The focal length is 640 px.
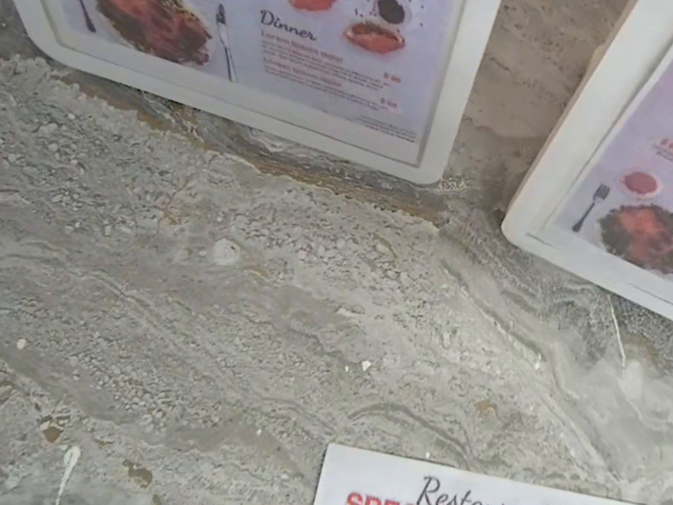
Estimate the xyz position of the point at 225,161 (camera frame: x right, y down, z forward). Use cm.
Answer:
(-4.2, -3.5, 27.9)

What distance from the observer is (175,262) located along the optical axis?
272 mm

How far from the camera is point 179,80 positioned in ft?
0.885

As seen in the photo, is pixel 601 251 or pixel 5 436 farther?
pixel 5 436

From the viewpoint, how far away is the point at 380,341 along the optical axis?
263 millimetres

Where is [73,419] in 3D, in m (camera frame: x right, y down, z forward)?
(-0.089, 0.056, 0.264)

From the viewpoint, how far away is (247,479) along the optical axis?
0.257 metres

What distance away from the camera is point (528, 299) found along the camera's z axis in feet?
0.860

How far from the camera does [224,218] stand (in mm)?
275

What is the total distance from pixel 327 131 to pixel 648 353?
0.530ft

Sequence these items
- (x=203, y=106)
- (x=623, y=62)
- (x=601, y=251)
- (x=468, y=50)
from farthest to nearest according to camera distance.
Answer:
(x=203, y=106) → (x=601, y=251) → (x=468, y=50) → (x=623, y=62)

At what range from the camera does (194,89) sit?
27.1 cm

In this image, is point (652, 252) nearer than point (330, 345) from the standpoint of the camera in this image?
Yes

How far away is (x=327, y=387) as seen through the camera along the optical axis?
0.855ft

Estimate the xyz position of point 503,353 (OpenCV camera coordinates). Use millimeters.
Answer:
(70, 39, 259)

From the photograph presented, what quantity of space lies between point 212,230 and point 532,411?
0.146m

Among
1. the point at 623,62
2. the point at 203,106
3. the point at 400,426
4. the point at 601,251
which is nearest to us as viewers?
the point at 623,62

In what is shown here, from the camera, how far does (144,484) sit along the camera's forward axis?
0.848 ft

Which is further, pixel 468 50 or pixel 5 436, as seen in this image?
pixel 5 436

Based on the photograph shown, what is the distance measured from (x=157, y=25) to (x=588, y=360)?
20.5 cm

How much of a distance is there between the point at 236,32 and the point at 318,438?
14.3 centimetres

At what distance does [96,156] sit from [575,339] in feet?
0.671

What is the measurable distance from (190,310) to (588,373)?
161 mm
